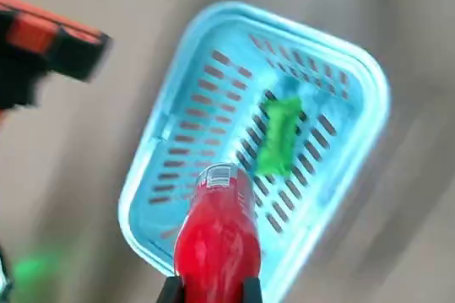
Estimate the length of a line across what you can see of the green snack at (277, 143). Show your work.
Real size ≈ 11.0 cm
Edges: (273, 173), (284, 99)
Apparent size = √((284 − 273)² + (173 − 99)²) = 75 px
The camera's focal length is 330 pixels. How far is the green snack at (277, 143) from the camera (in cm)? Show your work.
Depth = focal length × real size / apparent size = 330 × 11.0 / 75 = 48.4 cm
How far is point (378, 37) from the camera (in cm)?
45.4
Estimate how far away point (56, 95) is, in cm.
70.4
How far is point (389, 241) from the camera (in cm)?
46.8
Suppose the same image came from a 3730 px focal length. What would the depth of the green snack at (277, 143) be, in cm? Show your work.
Depth = focal length × real size / apparent size = 3730 × 11.0 / 75 = 547.1 cm
